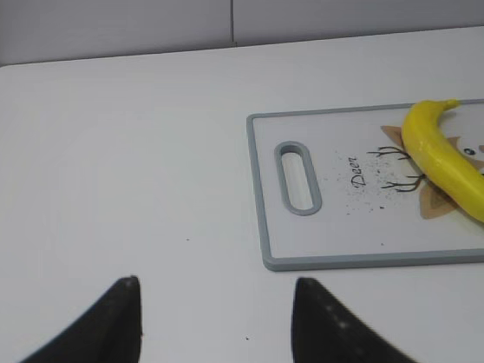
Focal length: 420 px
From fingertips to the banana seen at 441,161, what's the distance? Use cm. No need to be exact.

39 cm

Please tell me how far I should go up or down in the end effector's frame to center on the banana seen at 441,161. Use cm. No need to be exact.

5 cm down

